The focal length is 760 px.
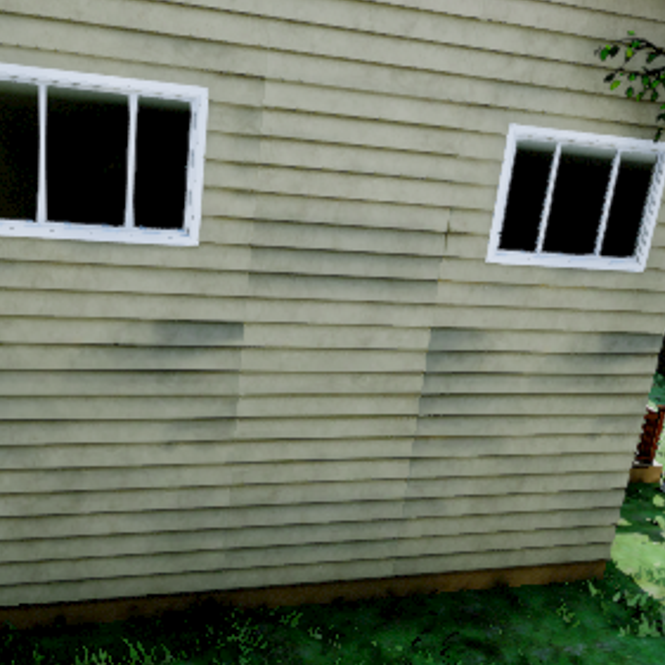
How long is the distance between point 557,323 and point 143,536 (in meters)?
5.00

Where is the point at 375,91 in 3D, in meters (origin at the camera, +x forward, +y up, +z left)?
(7.11, 2.24, -0.38)

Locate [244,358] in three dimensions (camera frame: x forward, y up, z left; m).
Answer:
(7.45, -0.26, 0.88)

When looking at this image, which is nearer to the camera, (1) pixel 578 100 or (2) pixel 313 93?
(2) pixel 313 93

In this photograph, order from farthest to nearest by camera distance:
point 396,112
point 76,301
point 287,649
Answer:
point 287,649 > point 396,112 > point 76,301

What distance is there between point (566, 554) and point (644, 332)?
2926mm

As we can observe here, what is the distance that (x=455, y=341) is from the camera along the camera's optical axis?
26.7 ft

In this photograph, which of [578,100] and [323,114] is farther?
[578,100]

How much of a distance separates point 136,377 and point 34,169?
6.84 feet

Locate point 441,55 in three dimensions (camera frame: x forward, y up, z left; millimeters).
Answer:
(7204, 2595, -1008)

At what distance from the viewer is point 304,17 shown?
22.0 ft

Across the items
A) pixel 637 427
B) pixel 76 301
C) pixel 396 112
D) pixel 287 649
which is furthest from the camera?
pixel 637 427

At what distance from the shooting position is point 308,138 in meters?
7.02

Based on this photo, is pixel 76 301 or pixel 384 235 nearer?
pixel 76 301

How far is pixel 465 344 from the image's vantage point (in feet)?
26.8

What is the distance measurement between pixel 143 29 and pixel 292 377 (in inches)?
137

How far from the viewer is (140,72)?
21.1ft

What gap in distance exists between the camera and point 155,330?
7.08 meters

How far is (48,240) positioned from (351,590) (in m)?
5.11

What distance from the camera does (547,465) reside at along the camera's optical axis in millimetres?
9013

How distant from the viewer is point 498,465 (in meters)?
8.79

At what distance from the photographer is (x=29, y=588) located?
7.42 meters

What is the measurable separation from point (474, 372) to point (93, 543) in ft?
14.4
